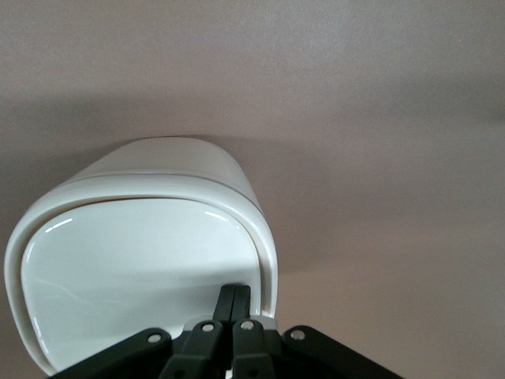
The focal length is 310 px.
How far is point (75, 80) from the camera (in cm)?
22.8
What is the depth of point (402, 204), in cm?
30.2
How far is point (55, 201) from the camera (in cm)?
13.0
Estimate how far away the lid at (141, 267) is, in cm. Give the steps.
True size: about 11.2 cm
Endpoints: (25, 300), (250, 237)
Apparent size = sqrt((250 - 25)^2 + (300 - 237)^2) = 234 px
Distance from the camera = focal length * true size / apparent size = 310 * 11.2 / 234 = 14.8 cm
